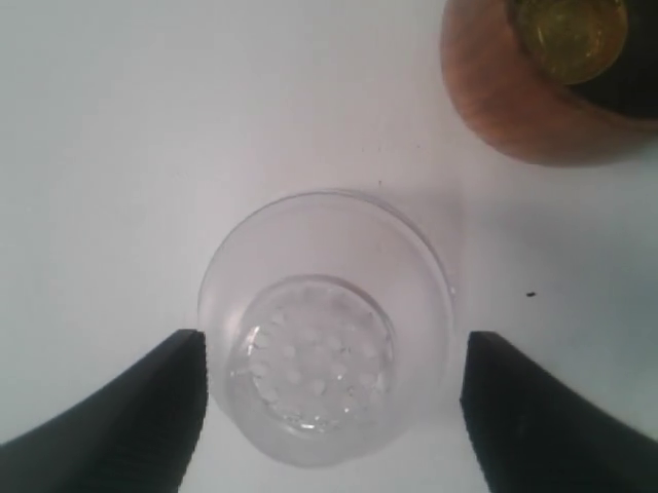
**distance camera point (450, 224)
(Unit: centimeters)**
Roughly 19.2 centimeters.

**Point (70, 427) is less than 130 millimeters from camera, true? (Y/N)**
Y

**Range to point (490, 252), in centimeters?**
Maybe 19.1 centimeters.

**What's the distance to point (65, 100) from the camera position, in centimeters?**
About 19.9 centimeters.

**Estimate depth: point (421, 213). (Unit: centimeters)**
It's about 19.3 centimeters away.

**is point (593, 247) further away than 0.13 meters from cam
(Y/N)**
Y

